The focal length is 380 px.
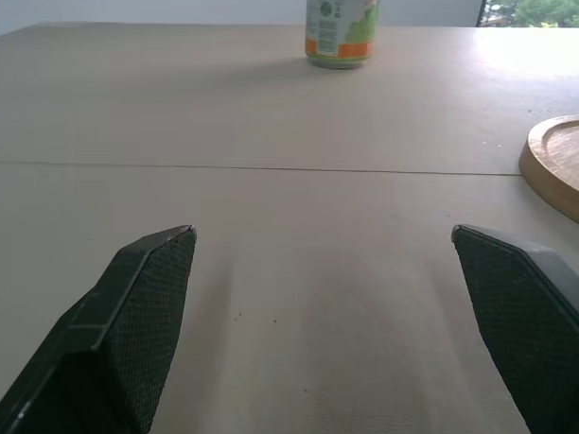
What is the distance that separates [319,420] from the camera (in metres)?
0.10

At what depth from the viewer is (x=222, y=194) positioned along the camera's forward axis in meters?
0.18

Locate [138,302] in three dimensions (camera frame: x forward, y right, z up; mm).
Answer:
(67, -27, -16)

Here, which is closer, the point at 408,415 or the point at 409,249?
the point at 408,415

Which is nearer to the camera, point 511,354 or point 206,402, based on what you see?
point 511,354

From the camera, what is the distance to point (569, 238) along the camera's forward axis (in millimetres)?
159

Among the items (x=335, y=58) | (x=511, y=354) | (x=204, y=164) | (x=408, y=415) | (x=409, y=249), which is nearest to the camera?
(x=511, y=354)

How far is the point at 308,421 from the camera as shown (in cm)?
9.8

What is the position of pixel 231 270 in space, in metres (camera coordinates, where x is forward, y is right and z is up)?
(0.142, -0.022, -0.021)

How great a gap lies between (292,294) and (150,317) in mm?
67

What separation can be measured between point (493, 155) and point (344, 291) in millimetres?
148

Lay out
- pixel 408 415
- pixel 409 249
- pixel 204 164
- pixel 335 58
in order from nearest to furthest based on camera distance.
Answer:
pixel 408 415 → pixel 409 249 → pixel 204 164 → pixel 335 58

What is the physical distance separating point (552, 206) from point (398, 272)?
0.329 feet

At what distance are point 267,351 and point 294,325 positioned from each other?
0.042ft

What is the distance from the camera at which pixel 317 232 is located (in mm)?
160

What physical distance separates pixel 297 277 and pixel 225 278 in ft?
0.09

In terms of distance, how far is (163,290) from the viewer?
0.260 feet

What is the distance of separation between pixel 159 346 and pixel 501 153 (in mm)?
223

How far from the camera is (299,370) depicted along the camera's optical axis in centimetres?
11.0

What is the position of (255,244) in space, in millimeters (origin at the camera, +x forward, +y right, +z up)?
(154, -14, -11)

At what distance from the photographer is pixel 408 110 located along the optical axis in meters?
0.28

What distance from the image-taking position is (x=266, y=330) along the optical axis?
121 millimetres
